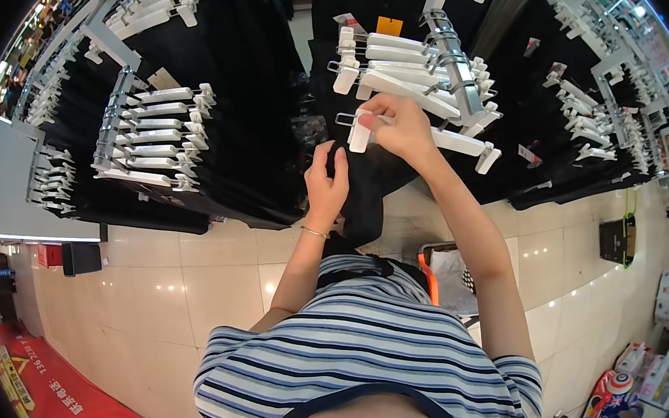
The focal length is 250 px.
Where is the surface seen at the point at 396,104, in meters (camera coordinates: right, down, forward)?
(0.072, -0.123, 0.266)

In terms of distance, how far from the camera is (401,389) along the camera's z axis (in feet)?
0.54

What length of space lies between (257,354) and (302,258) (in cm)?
19.7

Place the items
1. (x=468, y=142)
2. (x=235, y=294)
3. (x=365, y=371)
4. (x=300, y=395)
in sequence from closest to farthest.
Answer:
(x=300, y=395) → (x=365, y=371) → (x=468, y=142) → (x=235, y=294)

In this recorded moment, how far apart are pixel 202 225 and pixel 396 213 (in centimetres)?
125.0

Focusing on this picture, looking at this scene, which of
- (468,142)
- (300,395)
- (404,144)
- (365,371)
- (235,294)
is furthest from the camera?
(235,294)

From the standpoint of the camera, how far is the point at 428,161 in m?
0.26

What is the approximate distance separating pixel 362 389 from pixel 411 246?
4.620ft

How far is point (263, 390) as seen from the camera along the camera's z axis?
165 millimetres

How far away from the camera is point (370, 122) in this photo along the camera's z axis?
0.29m

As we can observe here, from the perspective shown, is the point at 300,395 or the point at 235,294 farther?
the point at 235,294

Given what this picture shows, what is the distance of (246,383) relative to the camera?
0.556 ft

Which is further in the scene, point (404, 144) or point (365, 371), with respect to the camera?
point (404, 144)

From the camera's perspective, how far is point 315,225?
37.6cm

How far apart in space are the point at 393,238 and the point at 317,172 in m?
1.25

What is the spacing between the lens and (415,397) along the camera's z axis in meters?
0.16

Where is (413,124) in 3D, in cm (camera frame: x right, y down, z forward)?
(8.8, -9.7, 25.7)

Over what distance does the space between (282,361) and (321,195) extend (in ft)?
0.73

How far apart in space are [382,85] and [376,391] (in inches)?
15.19

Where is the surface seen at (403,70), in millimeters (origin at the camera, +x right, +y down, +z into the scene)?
(109, -226, 345)

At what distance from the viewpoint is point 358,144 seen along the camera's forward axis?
1.097 feet

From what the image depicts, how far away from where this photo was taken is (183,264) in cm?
151.4
